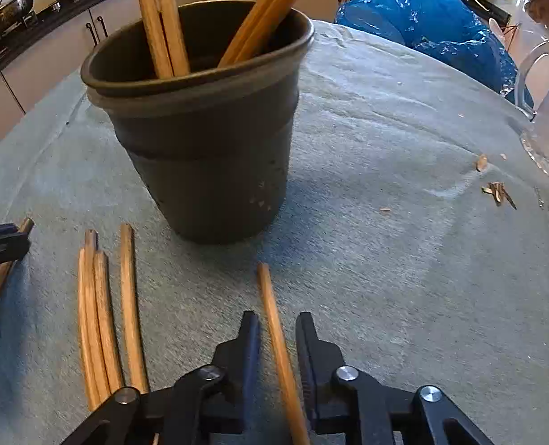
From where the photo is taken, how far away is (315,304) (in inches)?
5.11

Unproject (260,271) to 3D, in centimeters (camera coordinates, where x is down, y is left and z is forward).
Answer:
(2.5, 0.7, 13.7)

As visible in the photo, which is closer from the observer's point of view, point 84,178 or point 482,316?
point 482,316

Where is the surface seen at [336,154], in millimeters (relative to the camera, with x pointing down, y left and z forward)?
(-47, -42, 180)

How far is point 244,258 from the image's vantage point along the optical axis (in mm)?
142

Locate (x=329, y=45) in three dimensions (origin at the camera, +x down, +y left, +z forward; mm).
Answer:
(-216, -65, 278)

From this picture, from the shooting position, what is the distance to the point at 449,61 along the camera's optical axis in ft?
1.072

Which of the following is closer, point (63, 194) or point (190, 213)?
point (190, 213)

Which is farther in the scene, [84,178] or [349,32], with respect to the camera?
[349,32]

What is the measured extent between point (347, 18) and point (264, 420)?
25.54 inches

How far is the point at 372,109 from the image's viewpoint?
0.211m

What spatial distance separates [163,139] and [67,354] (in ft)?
0.429

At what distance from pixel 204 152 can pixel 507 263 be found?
7.94 inches

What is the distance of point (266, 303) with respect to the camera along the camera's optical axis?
12.8cm

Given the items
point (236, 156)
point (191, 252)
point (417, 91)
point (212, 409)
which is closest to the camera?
point (212, 409)

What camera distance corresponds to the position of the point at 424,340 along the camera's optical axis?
4.68 inches

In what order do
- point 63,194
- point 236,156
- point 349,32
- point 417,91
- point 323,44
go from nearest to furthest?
point 236,156 → point 63,194 → point 417,91 → point 323,44 → point 349,32

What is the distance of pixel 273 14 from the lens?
8.4 cm

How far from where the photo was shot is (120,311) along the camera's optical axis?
0.408 ft

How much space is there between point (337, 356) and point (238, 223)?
0.248 ft

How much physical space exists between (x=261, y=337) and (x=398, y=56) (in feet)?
1.157

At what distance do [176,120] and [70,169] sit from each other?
0.566ft

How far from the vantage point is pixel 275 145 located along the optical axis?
10.2 cm
